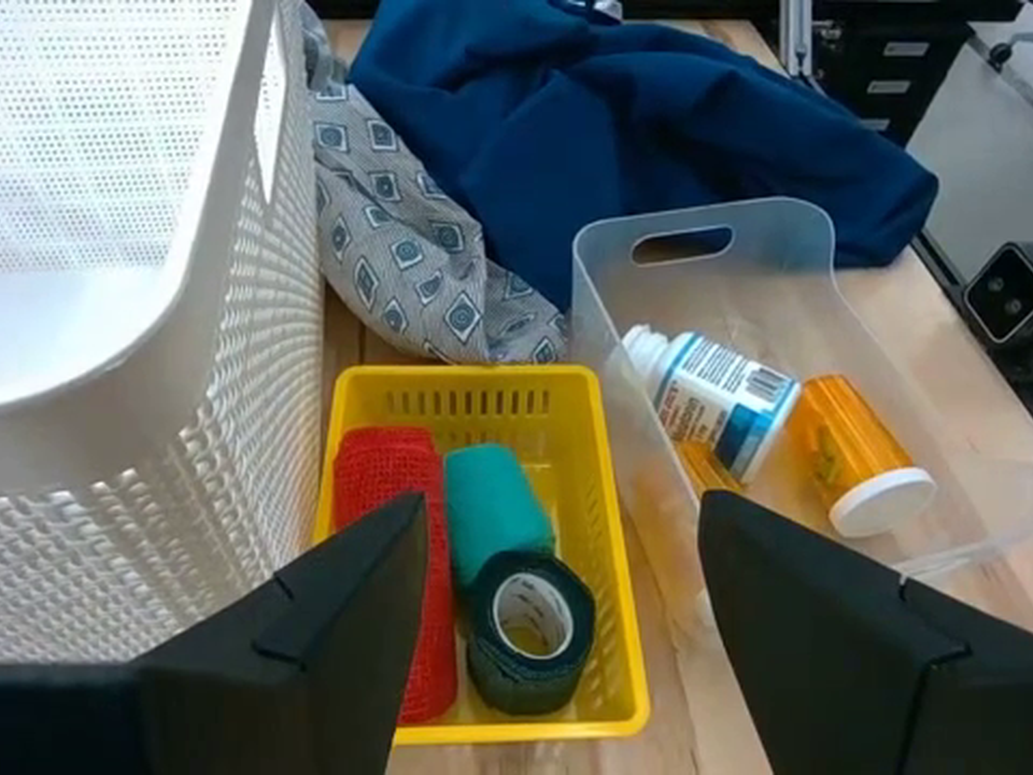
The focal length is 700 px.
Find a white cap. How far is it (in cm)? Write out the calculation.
Location: (883, 504)
Edge pixels: (833, 526), (930, 478)
Size in pixels = √((930 − 833)² + (526 − 478)²) = 108 px
Actual size ≈ 4.6 cm
Distance = focal length × actual size / size in pixels = 700 × 4.6 / 108 = 29.8 cm
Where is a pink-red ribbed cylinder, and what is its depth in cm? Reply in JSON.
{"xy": [386, 472], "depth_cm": 26.4}
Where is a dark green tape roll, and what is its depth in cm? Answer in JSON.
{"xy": [526, 627], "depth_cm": 25.7}
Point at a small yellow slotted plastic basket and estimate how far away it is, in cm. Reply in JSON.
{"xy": [612, 565], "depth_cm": 25.8}
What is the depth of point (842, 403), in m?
0.340
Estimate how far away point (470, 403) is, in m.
0.321
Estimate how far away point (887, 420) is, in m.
0.384
